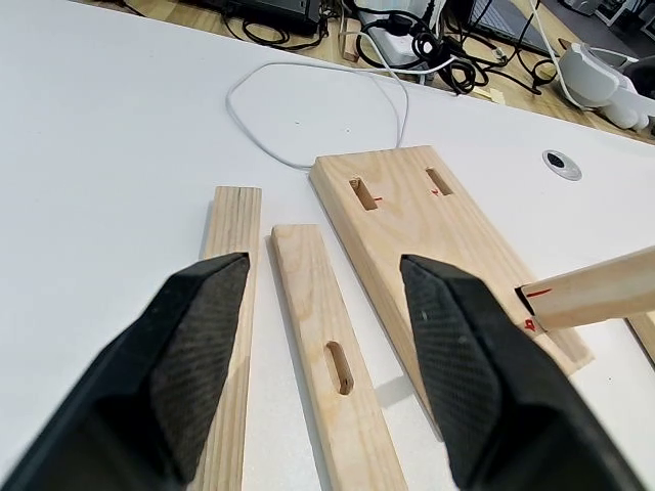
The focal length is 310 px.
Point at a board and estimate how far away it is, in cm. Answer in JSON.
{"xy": [355, 440], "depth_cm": 16.5}
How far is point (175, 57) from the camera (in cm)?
31.5
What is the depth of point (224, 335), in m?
0.082
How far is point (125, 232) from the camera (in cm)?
21.0
